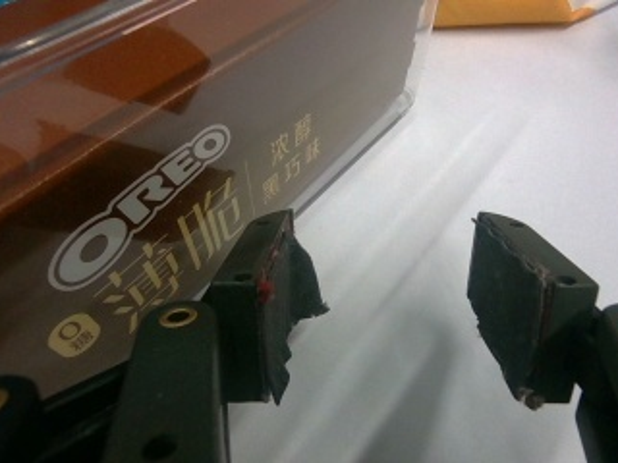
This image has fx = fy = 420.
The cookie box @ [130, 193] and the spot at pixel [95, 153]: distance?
11 mm
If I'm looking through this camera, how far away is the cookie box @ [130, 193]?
77 mm
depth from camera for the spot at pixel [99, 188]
71 mm
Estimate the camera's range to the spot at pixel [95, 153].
68 mm
